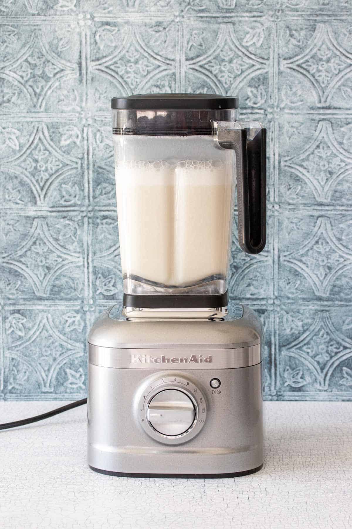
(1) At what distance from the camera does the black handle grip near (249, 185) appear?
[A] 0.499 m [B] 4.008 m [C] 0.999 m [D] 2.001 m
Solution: [C]
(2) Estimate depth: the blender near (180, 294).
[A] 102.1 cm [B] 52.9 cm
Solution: [A]
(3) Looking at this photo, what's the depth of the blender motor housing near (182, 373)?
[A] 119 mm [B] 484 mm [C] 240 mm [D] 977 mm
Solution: [D]
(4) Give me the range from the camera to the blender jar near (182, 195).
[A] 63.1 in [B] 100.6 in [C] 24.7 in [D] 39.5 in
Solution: [D]
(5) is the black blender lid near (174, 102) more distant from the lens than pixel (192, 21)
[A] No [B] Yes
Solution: [A]
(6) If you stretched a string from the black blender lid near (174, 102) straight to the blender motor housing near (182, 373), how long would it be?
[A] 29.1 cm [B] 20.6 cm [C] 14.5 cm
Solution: [A]
